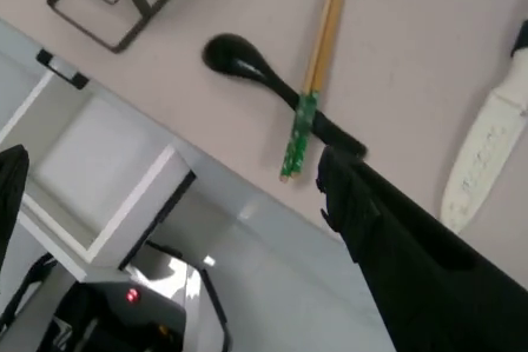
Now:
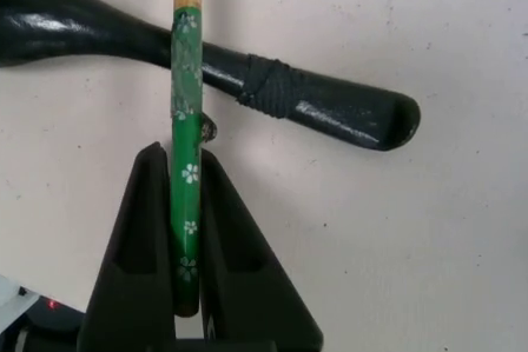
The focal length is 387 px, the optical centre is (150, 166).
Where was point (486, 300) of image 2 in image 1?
[399, 183]
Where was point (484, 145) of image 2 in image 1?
[412, 127]
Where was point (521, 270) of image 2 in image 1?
[416, 174]
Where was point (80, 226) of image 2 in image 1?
[242, 125]
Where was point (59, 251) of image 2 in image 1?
[231, 132]
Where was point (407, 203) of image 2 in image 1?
[375, 141]
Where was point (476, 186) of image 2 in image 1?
[405, 141]
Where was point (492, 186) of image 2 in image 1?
[411, 142]
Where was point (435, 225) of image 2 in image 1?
[385, 152]
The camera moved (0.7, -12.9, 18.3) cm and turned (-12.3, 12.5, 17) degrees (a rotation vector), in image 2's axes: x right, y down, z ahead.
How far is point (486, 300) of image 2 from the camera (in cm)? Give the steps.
Same point in image 1: (399, 183)
Lens distortion: small
With the camera's turn undone = (399, 183) rotated by (12.3, -12.5, -17) degrees = (282, 46)
Parallax in y = 46 - 300 = -254 px
Pixels from centre = 46 - 166 = -120 px
Depth = (focal length · move down - pixels from centre · move ahead) / parallax = (387 · (-12.9) - (-120) · 18.3) / (-254) = (-4992.3 - (-2196)) / (-254) = -2796.3 / (-254) = 11.0 cm
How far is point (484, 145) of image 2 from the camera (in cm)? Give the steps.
Same point in image 1: (412, 127)
Lens distortion: small
With the camera's turn undone = (412, 127) rotated by (12.3, -12.5, -17) degrees = (283, -11)
Parallax in x = 283 - 484 = -201 px
Pixels from centre = 283 - 150 = 133 px
Depth = (focal length · move right - pixels from centre · move ahead) / parallax = (387 · 0.7 - 133 · 18.3) / (-201) = (270.9 - 2433.9) / (-201) = -2163 / (-201) = 10.8 cm
